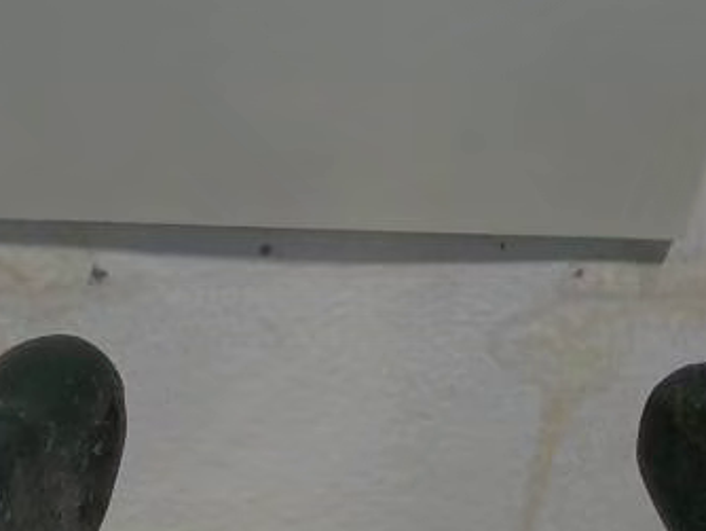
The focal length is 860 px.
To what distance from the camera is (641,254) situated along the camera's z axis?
12.14 inches

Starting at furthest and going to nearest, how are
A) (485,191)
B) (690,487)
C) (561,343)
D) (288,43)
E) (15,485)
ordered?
1. (561,343)
2. (485,191)
3. (288,43)
4. (690,487)
5. (15,485)

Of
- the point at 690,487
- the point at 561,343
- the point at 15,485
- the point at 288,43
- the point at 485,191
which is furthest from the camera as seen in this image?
the point at 561,343

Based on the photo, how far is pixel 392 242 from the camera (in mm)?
279

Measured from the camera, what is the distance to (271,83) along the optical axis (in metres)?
0.245

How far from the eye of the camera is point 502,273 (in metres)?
0.296

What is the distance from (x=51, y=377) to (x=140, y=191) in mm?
171

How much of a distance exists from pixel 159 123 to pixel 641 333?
0.632ft

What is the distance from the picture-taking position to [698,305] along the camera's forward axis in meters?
0.325

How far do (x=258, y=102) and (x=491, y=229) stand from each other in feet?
0.293

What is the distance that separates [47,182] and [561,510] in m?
0.239

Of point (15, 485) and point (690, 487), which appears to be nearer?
point (15, 485)

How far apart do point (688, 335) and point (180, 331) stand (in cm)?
19.1

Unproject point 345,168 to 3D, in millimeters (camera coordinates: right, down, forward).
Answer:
(-2, -29, 262)

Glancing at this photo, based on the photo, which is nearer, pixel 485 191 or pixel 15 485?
pixel 15 485

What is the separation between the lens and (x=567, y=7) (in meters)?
0.258

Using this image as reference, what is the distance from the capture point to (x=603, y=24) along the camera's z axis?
26.4 cm

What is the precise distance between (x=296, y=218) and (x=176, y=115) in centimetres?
4.9

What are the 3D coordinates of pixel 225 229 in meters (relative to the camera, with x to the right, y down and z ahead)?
(-0.039, -0.011, 0.262)

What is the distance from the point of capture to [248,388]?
28.9 cm

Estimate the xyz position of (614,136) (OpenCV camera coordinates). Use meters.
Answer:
(0.084, -0.041, 0.283)

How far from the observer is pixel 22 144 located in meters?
0.236

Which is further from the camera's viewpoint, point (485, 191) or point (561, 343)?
point (561, 343)
